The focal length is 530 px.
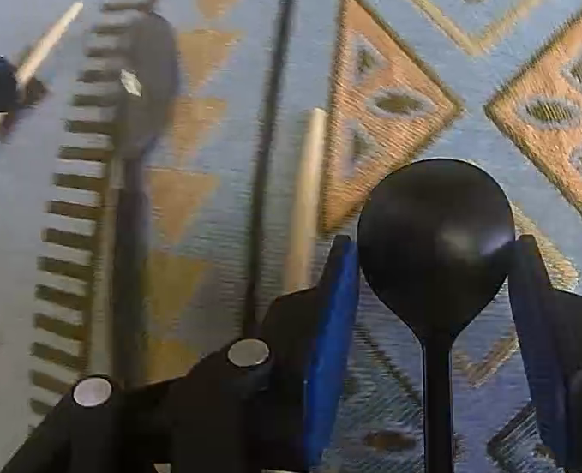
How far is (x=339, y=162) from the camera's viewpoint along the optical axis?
159 mm

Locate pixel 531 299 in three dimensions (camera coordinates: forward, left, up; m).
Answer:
(0.092, -0.044, -0.013)

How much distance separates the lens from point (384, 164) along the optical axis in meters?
0.155

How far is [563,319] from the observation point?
81 mm

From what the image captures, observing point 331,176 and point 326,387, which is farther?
point 331,176

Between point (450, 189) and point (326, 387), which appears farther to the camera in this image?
point (450, 189)

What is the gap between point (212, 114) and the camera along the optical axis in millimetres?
176

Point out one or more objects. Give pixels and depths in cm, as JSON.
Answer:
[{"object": "black spoon", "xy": [435, 230], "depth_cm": 11.0}]

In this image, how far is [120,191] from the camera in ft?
0.594

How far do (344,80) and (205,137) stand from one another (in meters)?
0.050

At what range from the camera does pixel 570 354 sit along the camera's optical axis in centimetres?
7.4

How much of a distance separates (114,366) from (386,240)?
0.353 ft

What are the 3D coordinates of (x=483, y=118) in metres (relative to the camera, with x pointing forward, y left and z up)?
(0.148, -0.058, 0.035)

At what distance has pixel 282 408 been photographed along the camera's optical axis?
3.09 inches

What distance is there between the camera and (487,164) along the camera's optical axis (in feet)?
0.478

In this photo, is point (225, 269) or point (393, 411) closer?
point (393, 411)

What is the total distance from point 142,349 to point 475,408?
0.338ft

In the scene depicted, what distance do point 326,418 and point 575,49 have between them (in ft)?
0.449
